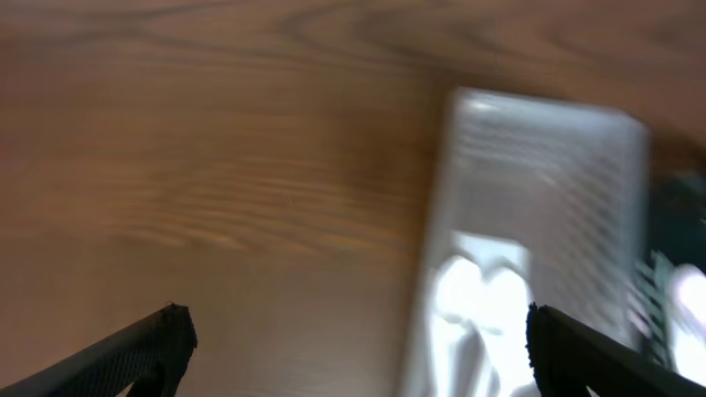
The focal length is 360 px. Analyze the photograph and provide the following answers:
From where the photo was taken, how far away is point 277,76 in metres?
0.389

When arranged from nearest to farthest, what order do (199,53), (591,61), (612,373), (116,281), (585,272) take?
(612,373), (585,272), (116,281), (591,61), (199,53)

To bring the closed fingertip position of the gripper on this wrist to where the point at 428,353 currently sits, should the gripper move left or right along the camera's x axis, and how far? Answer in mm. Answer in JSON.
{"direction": "right", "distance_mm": 63}

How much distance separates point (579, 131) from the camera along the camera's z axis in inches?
10.55

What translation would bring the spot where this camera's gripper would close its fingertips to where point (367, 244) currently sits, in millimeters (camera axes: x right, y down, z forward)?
(11, 8, 243)

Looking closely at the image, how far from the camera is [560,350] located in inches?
3.15

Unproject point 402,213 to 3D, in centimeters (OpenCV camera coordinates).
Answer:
(4.2, 1.3, 34.3)

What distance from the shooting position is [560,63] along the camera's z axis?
371 mm

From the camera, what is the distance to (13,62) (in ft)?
1.365

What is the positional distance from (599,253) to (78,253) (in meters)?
0.496

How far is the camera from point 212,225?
352 millimetres

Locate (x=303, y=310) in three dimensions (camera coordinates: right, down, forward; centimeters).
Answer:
(-4.9, 10.1, 32.7)

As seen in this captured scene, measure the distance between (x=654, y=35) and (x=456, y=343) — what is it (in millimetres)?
378

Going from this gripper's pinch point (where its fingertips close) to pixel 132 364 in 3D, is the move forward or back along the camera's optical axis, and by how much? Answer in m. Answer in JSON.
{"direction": "back", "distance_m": 0.023}

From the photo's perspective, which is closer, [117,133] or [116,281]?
[116,281]

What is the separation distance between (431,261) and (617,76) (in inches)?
10.70

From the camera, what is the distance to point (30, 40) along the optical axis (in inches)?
16.63

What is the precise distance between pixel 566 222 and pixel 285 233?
26.3 centimetres

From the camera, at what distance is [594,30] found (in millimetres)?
377

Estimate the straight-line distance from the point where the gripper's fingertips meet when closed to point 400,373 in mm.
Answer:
246

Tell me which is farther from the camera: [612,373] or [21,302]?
[21,302]

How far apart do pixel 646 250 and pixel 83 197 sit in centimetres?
54.5

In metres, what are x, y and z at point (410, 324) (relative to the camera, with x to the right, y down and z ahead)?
(0.047, 0.111, 0.318)

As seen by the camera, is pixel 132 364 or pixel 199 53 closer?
pixel 132 364

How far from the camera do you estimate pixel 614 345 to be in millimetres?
70

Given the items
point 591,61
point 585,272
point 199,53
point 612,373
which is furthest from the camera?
point 199,53

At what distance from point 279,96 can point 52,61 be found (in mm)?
279
